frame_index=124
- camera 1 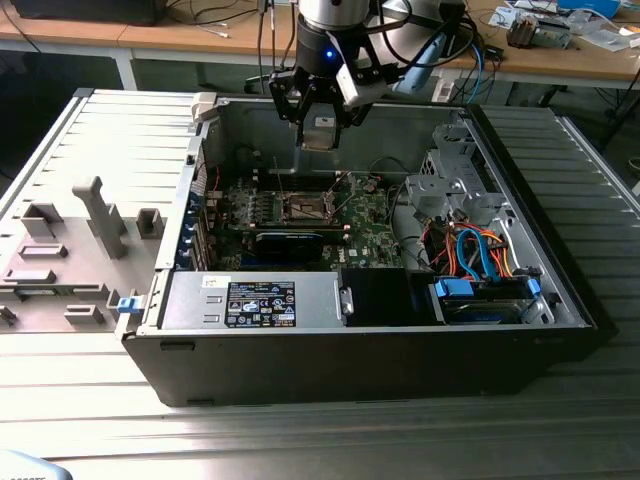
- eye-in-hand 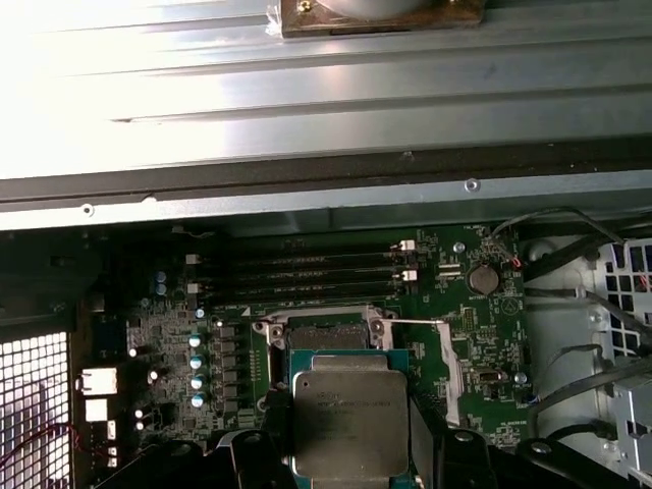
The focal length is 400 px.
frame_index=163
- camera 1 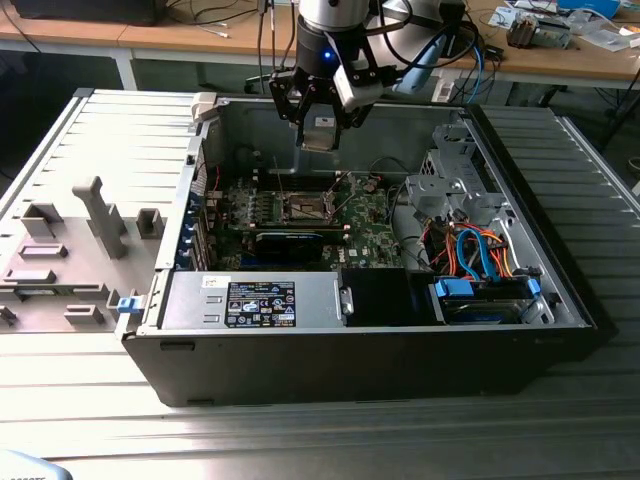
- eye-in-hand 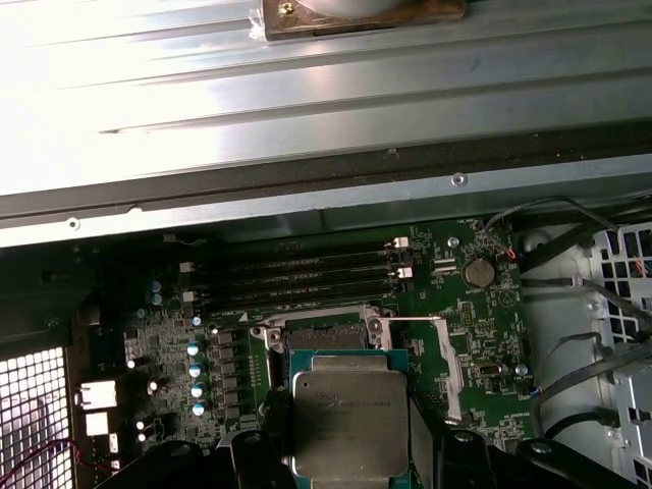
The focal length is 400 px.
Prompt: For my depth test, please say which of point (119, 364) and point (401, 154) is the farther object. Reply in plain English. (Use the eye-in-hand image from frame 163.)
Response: Point (119, 364).

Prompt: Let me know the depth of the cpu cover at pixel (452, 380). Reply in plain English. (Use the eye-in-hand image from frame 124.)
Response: It's roughly 28.1 cm from the lens.

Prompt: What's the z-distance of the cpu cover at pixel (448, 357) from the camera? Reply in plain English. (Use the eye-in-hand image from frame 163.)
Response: The cpu cover at pixel (448, 357) sits about 28.2 cm away.

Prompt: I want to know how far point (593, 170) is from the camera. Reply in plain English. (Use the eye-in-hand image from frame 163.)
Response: Point (593, 170) sits about 14.1 cm away.

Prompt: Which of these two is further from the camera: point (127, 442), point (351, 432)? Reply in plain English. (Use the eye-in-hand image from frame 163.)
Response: Looks like point (127, 442).

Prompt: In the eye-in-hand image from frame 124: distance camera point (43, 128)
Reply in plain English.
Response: Maybe 31.9 cm.

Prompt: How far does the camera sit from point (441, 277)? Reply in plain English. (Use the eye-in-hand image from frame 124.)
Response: Maybe 28.8 cm.

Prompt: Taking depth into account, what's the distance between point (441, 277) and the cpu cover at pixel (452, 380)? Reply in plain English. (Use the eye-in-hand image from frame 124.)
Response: 7.2 cm

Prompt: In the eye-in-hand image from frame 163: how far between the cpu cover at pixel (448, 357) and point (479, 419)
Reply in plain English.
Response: My estimate is 4.8 cm.

